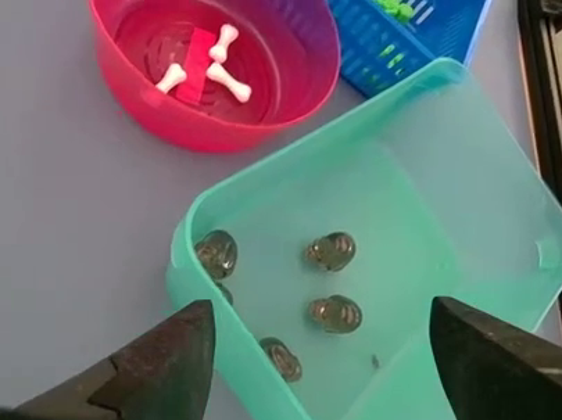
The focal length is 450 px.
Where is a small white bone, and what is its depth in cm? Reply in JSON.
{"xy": [217, 74], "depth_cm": 22.9}
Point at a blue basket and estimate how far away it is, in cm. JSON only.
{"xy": [390, 47], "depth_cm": 24.3}
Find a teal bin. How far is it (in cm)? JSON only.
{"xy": [411, 175], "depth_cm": 28.2}
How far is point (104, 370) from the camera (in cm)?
7.1
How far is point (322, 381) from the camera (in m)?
0.218
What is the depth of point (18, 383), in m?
0.163
